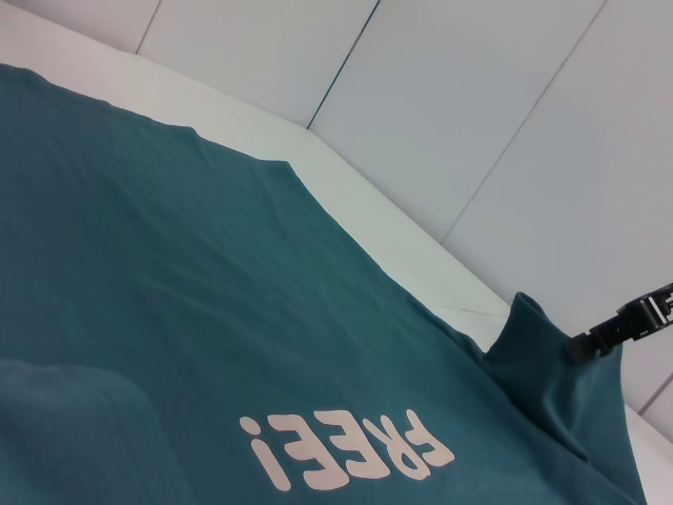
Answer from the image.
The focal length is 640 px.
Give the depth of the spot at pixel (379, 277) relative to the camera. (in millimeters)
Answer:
682 millimeters.
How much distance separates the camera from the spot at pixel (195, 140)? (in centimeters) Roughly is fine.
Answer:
72 centimeters.
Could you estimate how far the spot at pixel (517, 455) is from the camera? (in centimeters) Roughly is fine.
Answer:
50 centimeters.
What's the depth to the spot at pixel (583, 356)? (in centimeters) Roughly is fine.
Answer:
53 centimeters.
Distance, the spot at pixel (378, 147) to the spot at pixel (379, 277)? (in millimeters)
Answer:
475 millimeters.
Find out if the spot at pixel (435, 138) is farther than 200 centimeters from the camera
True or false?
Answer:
False.
